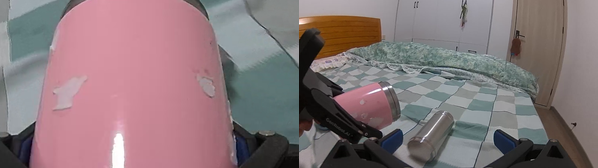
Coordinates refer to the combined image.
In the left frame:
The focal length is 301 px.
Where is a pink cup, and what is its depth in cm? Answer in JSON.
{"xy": [132, 83], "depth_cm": 9.4}
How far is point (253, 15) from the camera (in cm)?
35.5
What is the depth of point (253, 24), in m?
0.34
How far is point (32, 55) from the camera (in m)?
0.32
